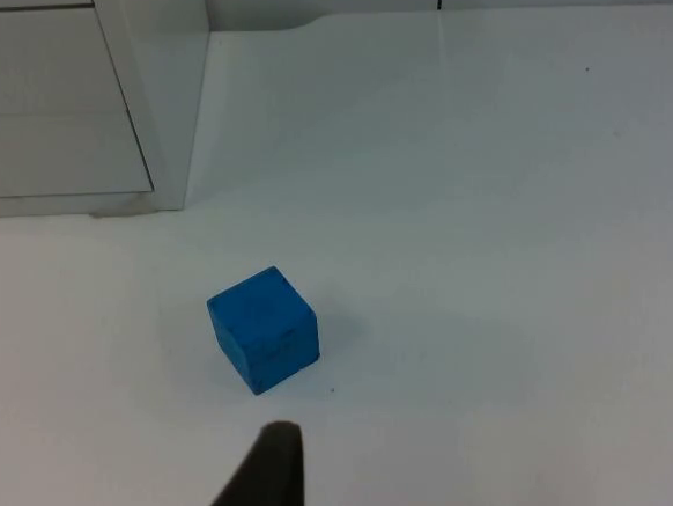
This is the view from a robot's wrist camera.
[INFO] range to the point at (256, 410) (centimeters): 43.4
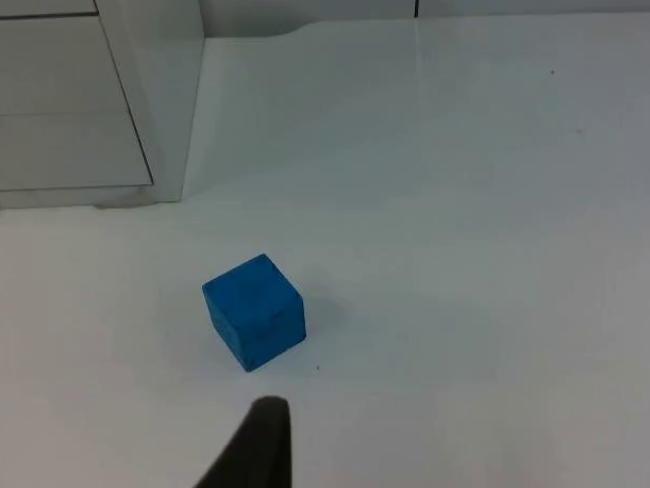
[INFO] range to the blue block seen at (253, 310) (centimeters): 41.4
